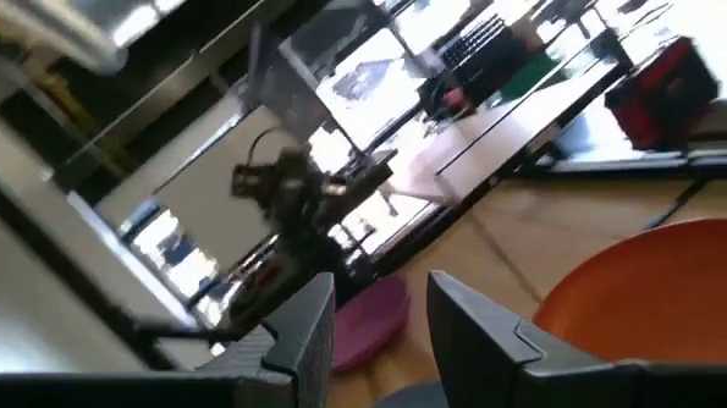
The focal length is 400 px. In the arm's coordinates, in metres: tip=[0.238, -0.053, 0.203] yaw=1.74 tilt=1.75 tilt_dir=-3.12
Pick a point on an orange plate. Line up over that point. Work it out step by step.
Orange plate: at (642, 287)
Going straight down, the gripper lands: below the image
Error right in the image ≈ 0.141 m
Error up in the image ≈ 0.206 m
Image right, in the arm's axes = (cos(yaw), sin(yaw)) = (cos(1.74), sin(1.74)) = (-0.168, 0.986)
Image up, in the arm's axes = (-sin(yaw), cos(yaw)) = (-0.986, -0.168)
Move = error right · image right + error up · image up = 0.141 · (-0.168, 0.986) + 0.206 · (-0.986, -0.168) = (-0.227, 0.104) m
Target = tip + move = (0.238, -0.053) + (-0.227, 0.104) = (0.011, 0.051) m
Length of the move = √((-0.227)² + 0.104²) = 0.250 m
Already lined up (within 0.02 m)? 0.250 ≥ 0.02, so no
